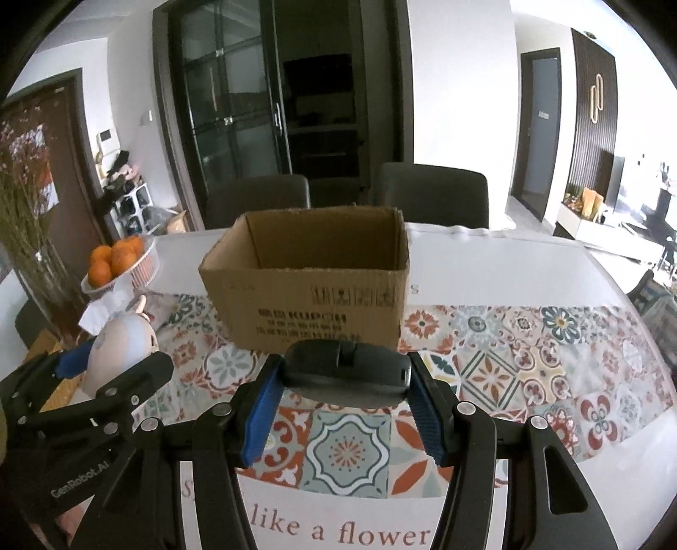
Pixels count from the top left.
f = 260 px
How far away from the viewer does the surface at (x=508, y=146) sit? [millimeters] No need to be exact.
1076mm
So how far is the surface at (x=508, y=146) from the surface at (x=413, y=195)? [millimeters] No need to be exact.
930mm
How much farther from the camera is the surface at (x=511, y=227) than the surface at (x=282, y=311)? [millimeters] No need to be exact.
1340mm
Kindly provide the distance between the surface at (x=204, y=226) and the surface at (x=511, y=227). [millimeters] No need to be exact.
2346mm
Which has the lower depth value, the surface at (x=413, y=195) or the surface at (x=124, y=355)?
the surface at (x=124, y=355)
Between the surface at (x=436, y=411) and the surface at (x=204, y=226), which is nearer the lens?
the surface at (x=436, y=411)
